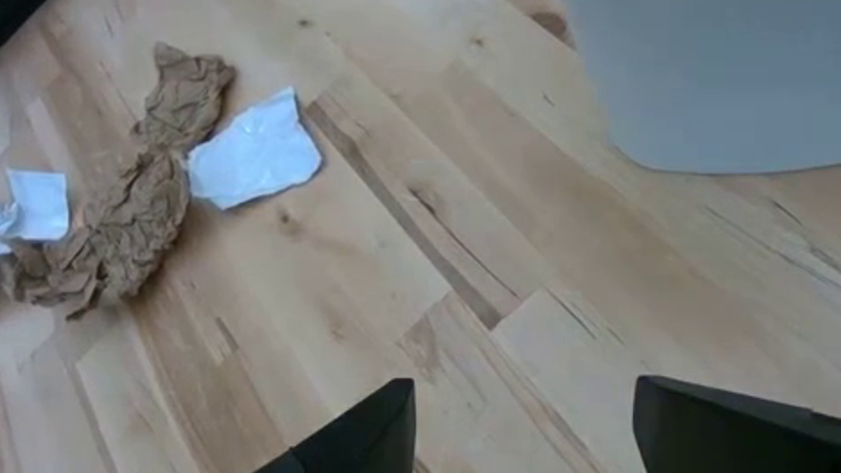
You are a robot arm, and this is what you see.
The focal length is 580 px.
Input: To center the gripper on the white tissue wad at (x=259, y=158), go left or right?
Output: left
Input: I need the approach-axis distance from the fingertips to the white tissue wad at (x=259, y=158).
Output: 0.274 m
